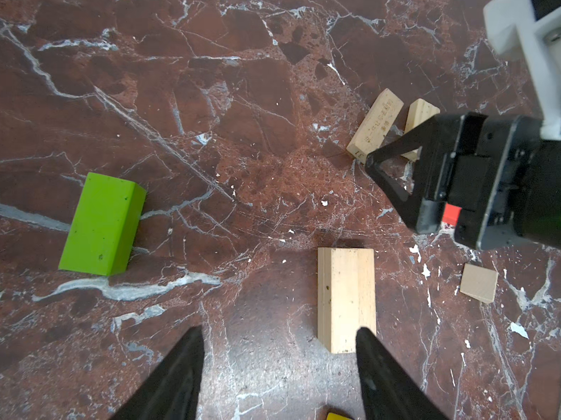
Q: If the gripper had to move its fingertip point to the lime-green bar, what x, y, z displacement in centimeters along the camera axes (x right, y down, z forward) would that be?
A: (-12.1, -2.6, 6.3)
